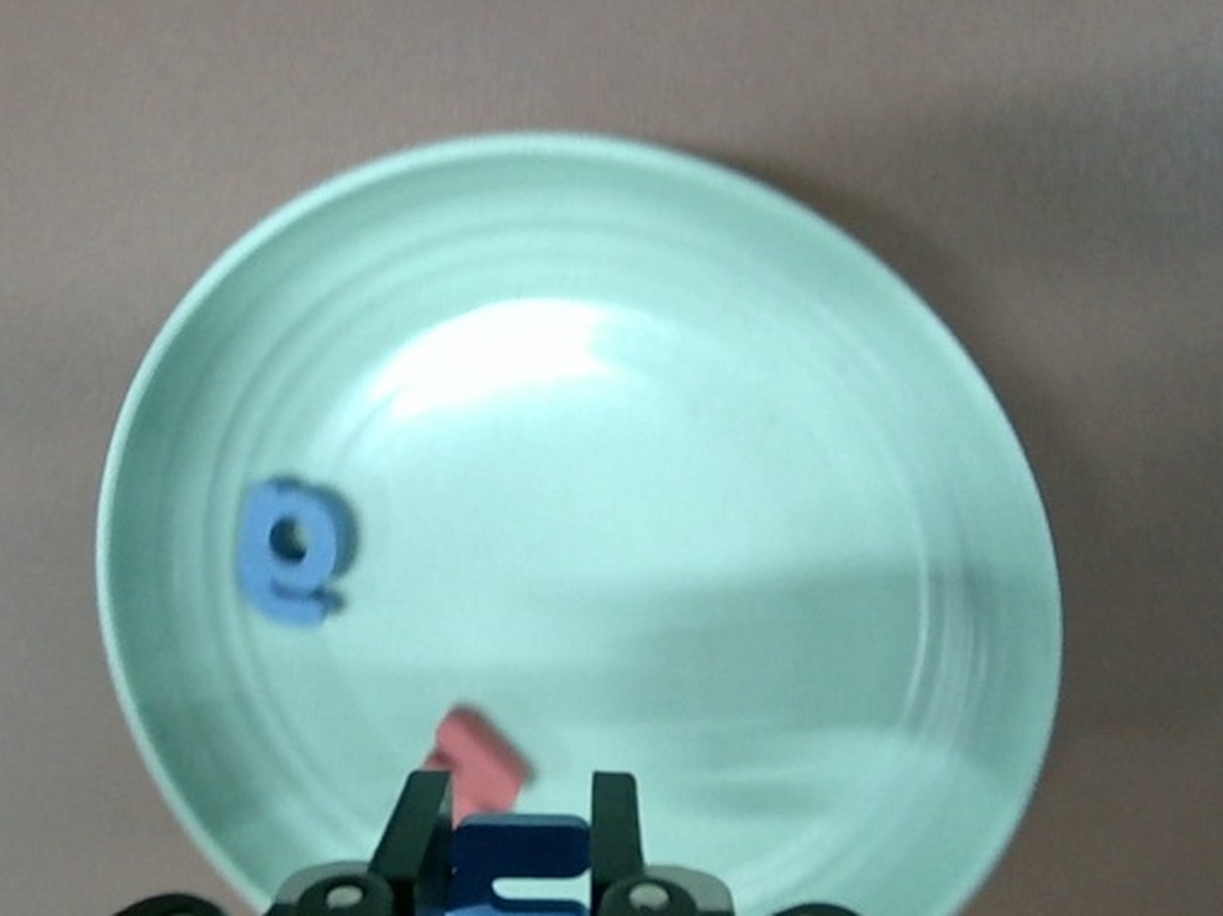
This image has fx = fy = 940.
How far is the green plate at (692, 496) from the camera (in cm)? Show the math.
Physical size ~ 19.0 cm
Opposite edges: (103, 499), (1053, 559)
Size in the image = sqrt((1053 - 103)**2 + (559 - 499)**2) = 952 px
Depth = focal length * physical size / size in the image = 940 * 19.0 / 952 = 18.8 cm
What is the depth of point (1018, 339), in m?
0.18
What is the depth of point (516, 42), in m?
0.18
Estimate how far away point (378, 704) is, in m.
0.23
